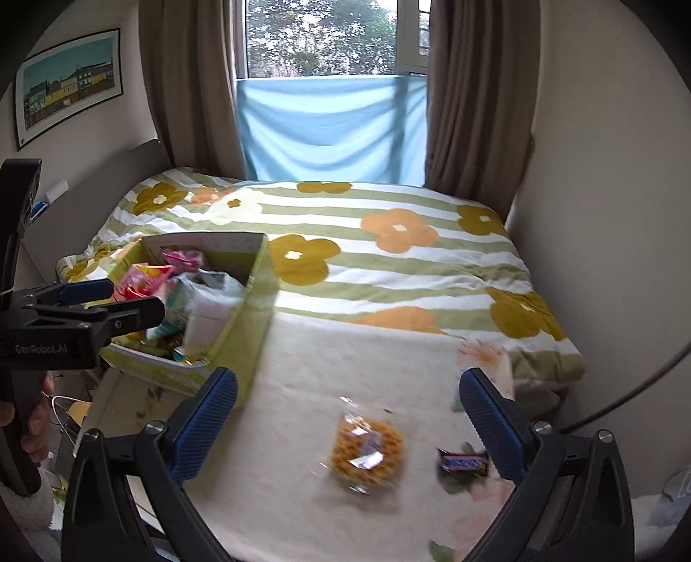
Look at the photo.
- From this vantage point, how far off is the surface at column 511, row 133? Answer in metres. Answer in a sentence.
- The distance between the lens and the surface at column 511, row 133 is 0.903 metres.
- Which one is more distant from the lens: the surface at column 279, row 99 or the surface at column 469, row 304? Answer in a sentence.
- For the surface at column 279, row 99 versus the surface at column 469, row 304, the deeper object is the surface at column 279, row 99.
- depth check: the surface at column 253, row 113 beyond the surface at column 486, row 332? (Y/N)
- Y
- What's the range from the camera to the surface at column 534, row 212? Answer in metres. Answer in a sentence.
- The photo places the surface at column 534, row 212 at a depth of 0.931 metres.
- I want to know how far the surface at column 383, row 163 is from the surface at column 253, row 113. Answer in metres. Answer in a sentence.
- Taking depth into account, the surface at column 383, row 163 and the surface at column 253, row 113 are 0.829 metres apart.
